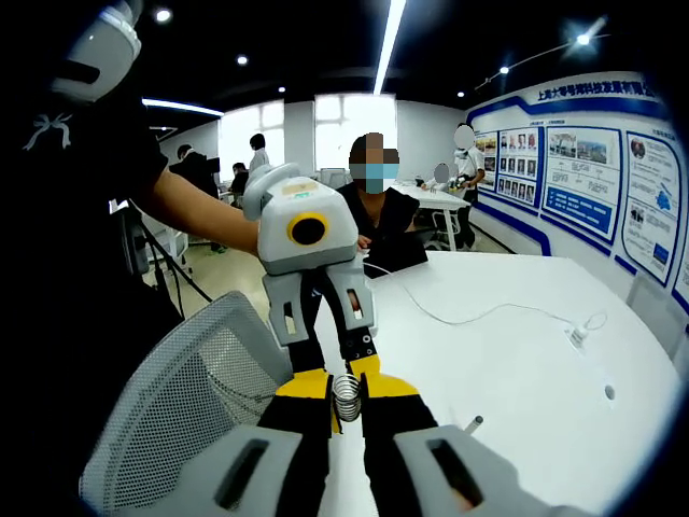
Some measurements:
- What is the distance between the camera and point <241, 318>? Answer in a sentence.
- Its depth is about 0.26 m.
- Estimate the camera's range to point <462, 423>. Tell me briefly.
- Depth: 0.22 m.
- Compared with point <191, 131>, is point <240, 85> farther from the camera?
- no
